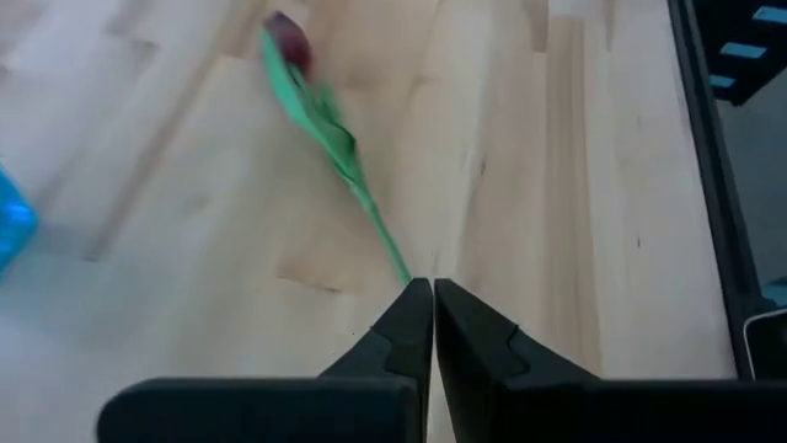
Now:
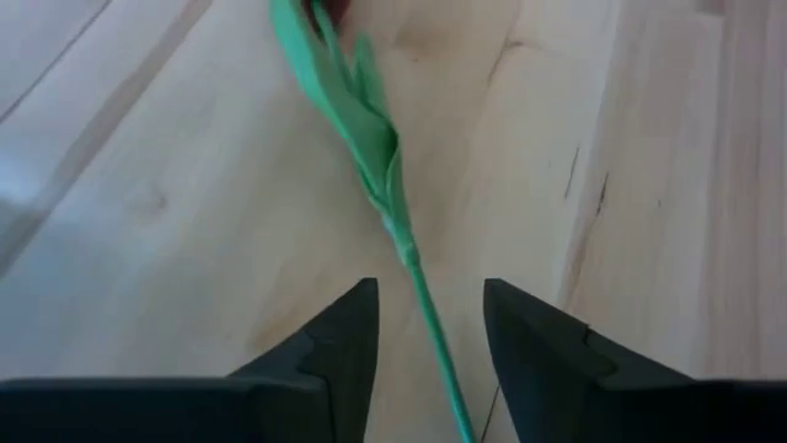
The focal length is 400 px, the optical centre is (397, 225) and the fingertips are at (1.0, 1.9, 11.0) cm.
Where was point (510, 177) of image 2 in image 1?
[427, 162]
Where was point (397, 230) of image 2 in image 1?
[361, 193]
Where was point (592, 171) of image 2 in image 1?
[476, 152]
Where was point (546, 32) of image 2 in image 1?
[440, 72]
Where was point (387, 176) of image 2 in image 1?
[352, 162]
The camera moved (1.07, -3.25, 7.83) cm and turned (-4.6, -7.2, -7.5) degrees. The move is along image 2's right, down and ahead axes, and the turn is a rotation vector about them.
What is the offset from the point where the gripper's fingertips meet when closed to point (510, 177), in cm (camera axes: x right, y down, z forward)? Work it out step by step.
In image 1: (427, 162)
Lens distortion: small
Without the rotation = (427, 162) rotated by (4.6, 7.2, 7.5) degrees = (490, 135)
Shift in y = 135 - 177 = -42 px
Pixels from centre = 135 - 225 = -90 px
Depth = (focal length × move down - pixels from centre × move ahead) / shift = (400 × (-3.25) - (-90) × 7.83) / (-42) = (-1300 - (-704.7)) / (-42) = -595.3 / (-42) = 14.2 cm
Right of the camera = (x - centre x) × depth / focal length = (510 - 397) × 14.2 / 400 = 4.0 cm
Down from the camera = (y - centre y) × depth / focal length = (177 - 225) × 14.2 / 400 = -1.7 cm
From the fingertips = (right, down, depth) - fingertips = (4.0, -1.7, 14.2) - (1.0, 1.9, 11.0) = (3.0, -3.6, 3.2) cm
Would the fingertips close on that exact spot? no
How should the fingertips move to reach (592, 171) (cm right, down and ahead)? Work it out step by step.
In image 1: (476, 152)
Lens distortion: small
Without the rotation = (476, 152) rotated by (4.6, 7.2, 7.5) degrees = (543, 130)
Shift in x = 543 - 592 = -49 px
Pixels from centre = 543 - 397 = 146 px
Depth = (focal length × move right - pixels from centre × move ahead) / shift = (400 × 1.07 - 146 × 7.83) / (-49) = (428 - 1143.18) / (-49) = -715.18 / (-49) = 14.6 cm
Right of the camera = (x - centre x) × depth / focal length = (592 - 397) × 14.6 / 400 = 7.1 cm
Down from the camera = (y - centre y) × depth / focal length = (171 - 225) × 14.6 / 400 = -2.0 cm
From the fingertips = (right, down, depth) - fingertips = (7.1, -2.0, 14.6) - (1.0, 1.9, 11.0) = (6.1, -3.9, 3.6) cm
Would the fingertips close on that exact spot? no
